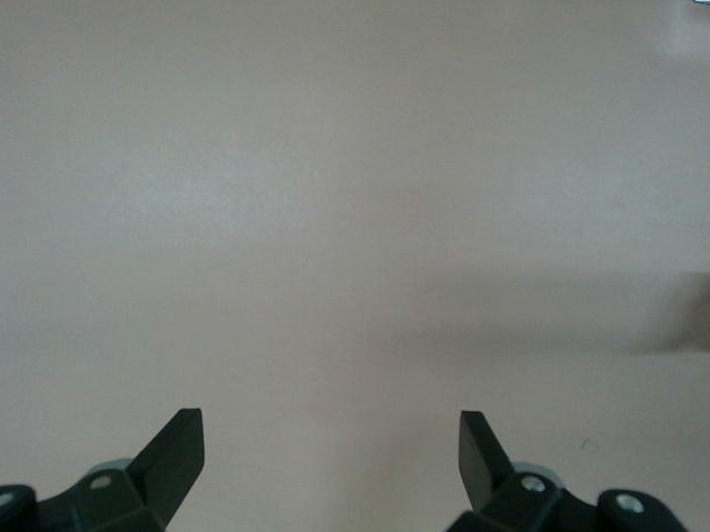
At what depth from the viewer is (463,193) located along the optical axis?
625 millimetres

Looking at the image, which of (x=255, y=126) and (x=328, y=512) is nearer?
(x=255, y=126)

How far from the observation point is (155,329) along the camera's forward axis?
2.102ft

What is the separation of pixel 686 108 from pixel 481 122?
0.29 m

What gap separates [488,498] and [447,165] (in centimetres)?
55.5

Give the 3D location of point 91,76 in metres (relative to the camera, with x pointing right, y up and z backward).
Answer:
(-0.367, 0.264, -0.608)

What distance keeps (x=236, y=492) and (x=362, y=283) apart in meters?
0.38

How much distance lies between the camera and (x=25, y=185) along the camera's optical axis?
0.62 metres

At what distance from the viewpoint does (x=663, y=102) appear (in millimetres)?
615

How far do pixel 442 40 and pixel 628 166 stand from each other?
1.059 ft

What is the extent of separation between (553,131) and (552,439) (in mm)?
460

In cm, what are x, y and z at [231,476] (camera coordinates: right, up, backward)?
(-18.9, -32.4, -66.2)

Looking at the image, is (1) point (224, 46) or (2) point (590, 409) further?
(2) point (590, 409)

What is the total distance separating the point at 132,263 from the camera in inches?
24.87

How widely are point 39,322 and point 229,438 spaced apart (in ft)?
1.07

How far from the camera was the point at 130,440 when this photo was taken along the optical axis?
0.66 m

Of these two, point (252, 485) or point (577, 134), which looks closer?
point (577, 134)

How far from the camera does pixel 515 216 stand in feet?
2.06

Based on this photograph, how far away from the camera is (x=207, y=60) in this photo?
0.61 meters

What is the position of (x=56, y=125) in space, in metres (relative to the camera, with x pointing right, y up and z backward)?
(-0.420, 0.198, -0.614)

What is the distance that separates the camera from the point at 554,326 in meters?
0.64
